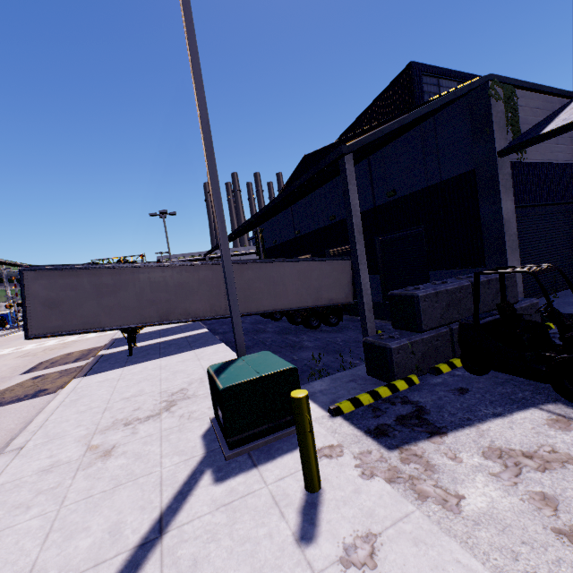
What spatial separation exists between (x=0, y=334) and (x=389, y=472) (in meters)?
49.8

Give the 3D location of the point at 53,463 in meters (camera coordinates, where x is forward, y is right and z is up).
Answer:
(4.93, -4.01, -3.04)

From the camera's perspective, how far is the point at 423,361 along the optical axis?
6707 mm

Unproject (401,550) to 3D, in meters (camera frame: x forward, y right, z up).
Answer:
(2.62, 1.05, -2.42)

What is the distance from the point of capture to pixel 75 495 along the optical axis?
13.2ft

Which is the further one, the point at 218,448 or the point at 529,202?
the point at 529,202

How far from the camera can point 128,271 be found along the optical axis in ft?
40.5

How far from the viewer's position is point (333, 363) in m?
9.75

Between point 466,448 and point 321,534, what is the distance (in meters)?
2.45

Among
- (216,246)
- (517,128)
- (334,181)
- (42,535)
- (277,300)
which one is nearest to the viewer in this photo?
(42,535)

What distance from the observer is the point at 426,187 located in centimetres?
1186

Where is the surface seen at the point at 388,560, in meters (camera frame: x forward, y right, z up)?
(2.55, 0.90, -2.44)

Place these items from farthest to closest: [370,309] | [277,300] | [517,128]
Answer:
[277,300] → [517,128] → [370,309]

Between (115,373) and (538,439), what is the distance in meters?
11.3

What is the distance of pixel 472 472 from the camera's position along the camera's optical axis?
11.7ft

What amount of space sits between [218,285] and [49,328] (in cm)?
678

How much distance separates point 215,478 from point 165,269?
10.6 m

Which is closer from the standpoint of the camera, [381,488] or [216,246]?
[381,488]

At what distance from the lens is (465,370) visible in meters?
6.49

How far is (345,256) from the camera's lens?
16.8 meters

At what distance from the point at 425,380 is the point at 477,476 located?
2.85m

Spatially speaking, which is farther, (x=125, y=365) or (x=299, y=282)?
(x=299, y=282)

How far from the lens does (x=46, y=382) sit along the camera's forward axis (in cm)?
1118
